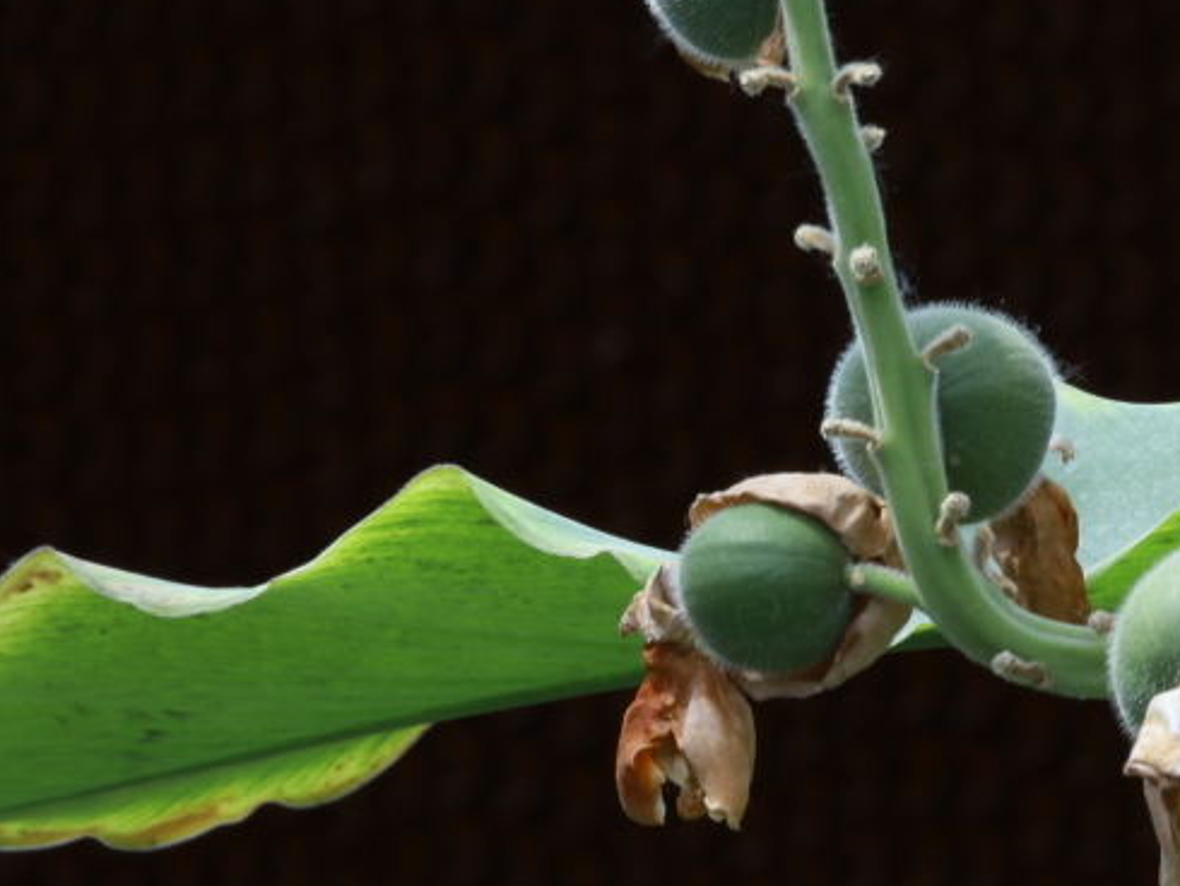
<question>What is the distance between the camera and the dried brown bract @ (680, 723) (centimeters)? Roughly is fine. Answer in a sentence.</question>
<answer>The distance from the camera to the dried brown bract @ (680, 723) is 29 cm.</answer>
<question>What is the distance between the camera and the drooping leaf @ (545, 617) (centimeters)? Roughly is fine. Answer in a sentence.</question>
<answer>The distance from the camera to the drooping leaf @ (545, 617) is 32 cm.</answer>
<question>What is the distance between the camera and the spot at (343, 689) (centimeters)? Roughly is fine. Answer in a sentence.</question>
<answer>The distance from the camera to the spot at (343, 689) is 33 cm.</answer>
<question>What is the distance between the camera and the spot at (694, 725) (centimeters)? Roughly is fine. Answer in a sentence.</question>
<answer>The distance from the camera to the spot at (694, 725) is 29 cm.</answer>
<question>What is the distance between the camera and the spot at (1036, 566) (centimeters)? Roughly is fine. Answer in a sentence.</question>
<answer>The distance from the camera to the spot at (1036, 566) is 30 cm.</answer>
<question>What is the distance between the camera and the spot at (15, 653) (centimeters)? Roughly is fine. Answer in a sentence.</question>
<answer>The distance from the camera to the spot at (15, 653) is 31 cm.</answer>
